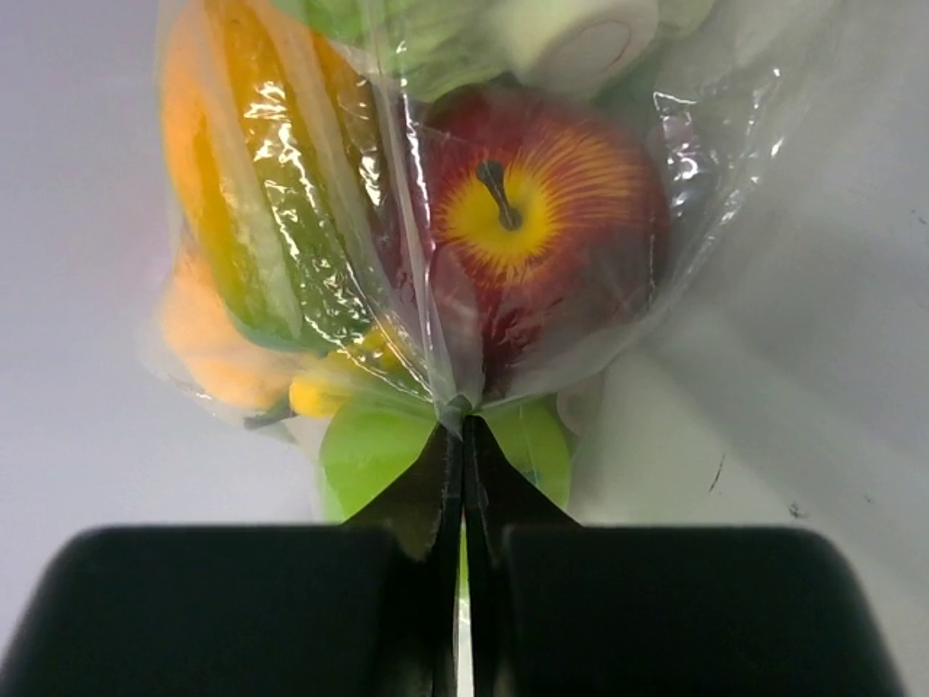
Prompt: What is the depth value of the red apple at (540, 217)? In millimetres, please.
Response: about 137 millimetres

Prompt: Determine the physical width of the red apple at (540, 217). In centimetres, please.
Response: about 7.1 centimetres

